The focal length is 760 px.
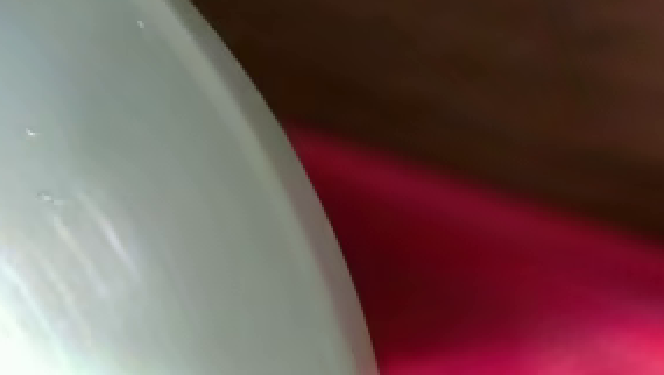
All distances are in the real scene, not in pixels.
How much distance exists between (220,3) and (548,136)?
0.193 feet

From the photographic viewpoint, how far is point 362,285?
122mm

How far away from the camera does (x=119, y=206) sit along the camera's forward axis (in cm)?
10.4

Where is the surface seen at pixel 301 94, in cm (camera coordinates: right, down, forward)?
(-0.5, -1.5, 12.5)

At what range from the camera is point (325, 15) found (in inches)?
4.84

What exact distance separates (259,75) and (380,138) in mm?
24

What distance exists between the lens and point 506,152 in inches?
4.47

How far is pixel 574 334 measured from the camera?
0.110 metres

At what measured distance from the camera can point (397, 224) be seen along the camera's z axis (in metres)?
0.119

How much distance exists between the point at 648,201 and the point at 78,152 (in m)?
0.080

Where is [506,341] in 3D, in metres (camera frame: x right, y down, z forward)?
(0.027, 0.024, 0.114)

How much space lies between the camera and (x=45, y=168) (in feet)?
0.352

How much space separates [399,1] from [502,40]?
0.017 metres

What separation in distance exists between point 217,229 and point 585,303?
0.179 feet

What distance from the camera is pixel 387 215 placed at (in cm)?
11.9

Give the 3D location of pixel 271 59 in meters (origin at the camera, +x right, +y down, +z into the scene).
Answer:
(-0.010, -0.021, 0.127)

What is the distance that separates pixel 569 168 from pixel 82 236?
7.0 centimetres

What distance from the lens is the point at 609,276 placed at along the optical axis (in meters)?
0.108
